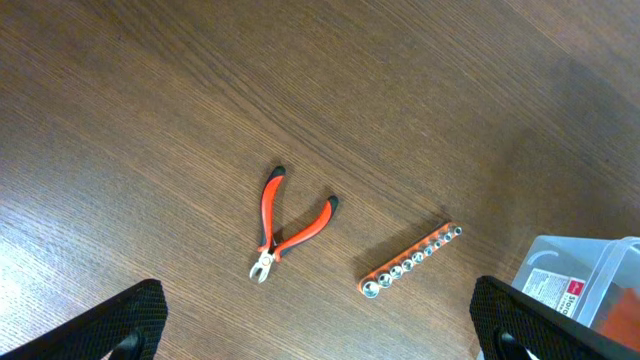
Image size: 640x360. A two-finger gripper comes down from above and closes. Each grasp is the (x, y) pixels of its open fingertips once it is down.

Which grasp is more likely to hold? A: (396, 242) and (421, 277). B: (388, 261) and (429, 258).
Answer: A

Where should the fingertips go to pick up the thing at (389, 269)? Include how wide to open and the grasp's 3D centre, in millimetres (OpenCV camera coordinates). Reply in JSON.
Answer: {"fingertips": [[400, 243], [419, 274]], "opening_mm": 38, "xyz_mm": [91, 80, 334]}

